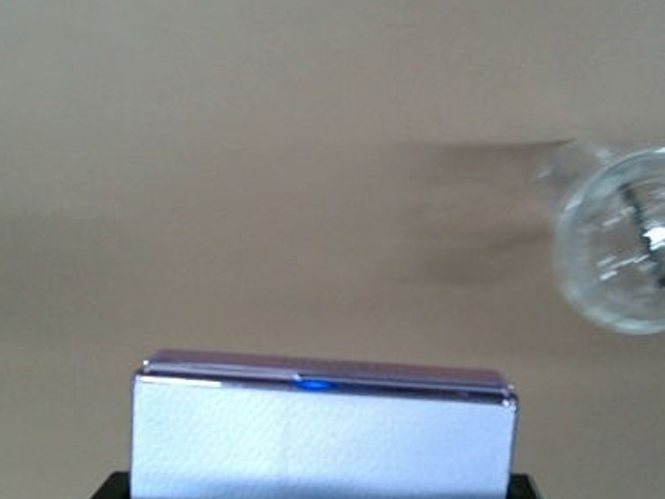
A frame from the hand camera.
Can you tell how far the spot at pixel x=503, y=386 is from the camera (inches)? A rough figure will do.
5 inches

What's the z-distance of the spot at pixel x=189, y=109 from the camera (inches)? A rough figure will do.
18 inches

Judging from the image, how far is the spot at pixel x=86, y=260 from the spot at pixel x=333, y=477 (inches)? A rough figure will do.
16 inches

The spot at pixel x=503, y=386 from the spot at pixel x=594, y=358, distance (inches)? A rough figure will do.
17 inches

